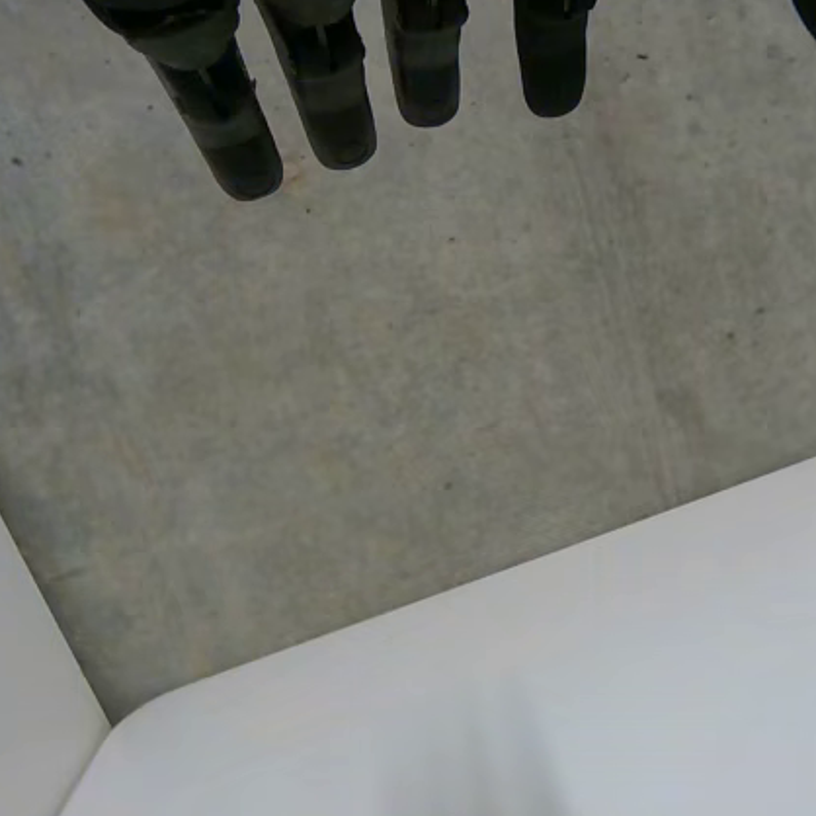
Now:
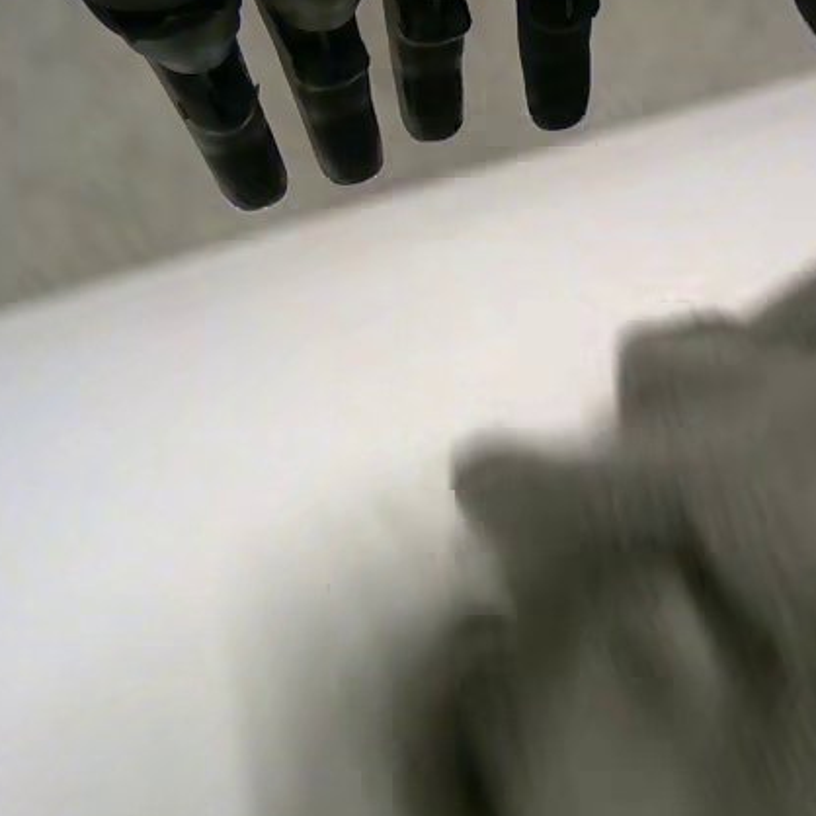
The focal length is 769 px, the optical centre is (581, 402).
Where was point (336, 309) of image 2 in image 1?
[639, 670]
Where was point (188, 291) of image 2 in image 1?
[491, 631]
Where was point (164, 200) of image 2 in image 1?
[469, 528]
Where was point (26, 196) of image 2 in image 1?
[358, 533]
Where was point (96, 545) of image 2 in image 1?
out of view
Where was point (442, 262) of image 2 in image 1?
[741, 610]
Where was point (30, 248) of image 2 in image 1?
[355, 578]
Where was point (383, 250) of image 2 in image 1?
[676, 588]
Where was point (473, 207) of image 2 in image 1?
[763, 533]
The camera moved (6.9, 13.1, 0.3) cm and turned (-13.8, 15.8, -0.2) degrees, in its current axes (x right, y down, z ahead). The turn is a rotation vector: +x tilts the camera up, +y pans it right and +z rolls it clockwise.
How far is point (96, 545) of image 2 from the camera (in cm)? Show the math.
Match in image 1: out of view, so can't triangulate
Depth ≈ 40.2 cm
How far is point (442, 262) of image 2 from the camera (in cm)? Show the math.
Match in image 1: (741, 610)
Lens distortion: small
Corrected for the turn = (741, 610) rotated by (13.8, -15.8, 0.2) degrees = (523, 417)
Disparity in y = 417 − 262 = 155 px
Pixels from centre = 417 − 402 = 15 px
Depth = (focal length × move down − pixels from centre × move ahead) ÷ disparity = (769 × 13.1 − 15 × 0.3) ÷ 155 = (10073.9 − 4.5) ÷ 155 = 10069.4 ÷ 155 = 65.0 cm
